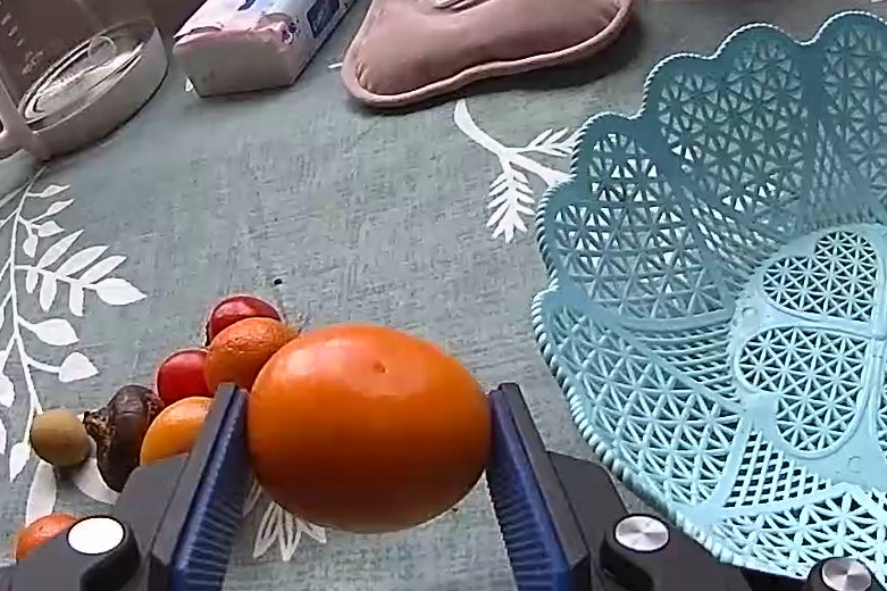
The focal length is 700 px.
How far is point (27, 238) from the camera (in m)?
0.45
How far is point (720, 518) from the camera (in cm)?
13.7
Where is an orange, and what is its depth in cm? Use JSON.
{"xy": [367, 430], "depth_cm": 10.4}
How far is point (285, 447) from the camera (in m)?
0.10
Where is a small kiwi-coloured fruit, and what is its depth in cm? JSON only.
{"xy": [58, 435], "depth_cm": 27.0}
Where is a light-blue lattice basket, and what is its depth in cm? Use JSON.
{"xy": [878, 297], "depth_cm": 18.5}
